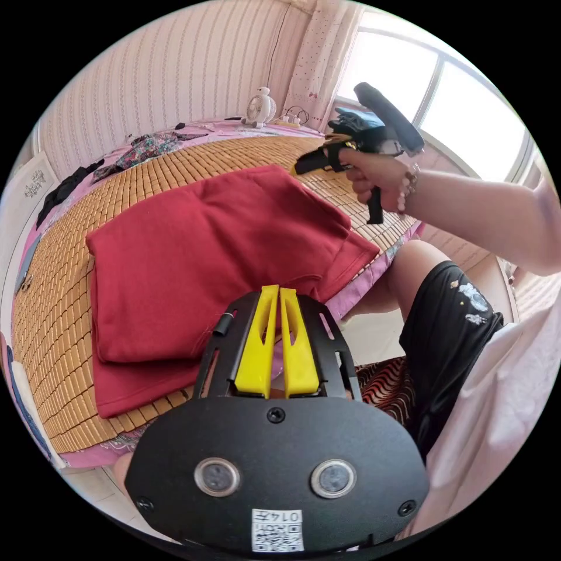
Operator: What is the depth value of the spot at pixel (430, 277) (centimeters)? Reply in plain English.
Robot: 26.5 centimetres from the camera.
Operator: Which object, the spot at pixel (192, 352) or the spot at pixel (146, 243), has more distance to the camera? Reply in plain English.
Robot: The spot at pixel (146, 243), it's more distant.
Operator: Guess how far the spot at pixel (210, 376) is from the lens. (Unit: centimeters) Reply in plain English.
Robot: Close to 6.2 centimetres.
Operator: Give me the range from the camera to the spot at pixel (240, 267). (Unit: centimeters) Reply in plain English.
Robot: It's roughly 22.8 centimetres from the lens.
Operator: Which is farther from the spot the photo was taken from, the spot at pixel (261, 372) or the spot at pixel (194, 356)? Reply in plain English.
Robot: The spot at pixel (194, 356) is further away.
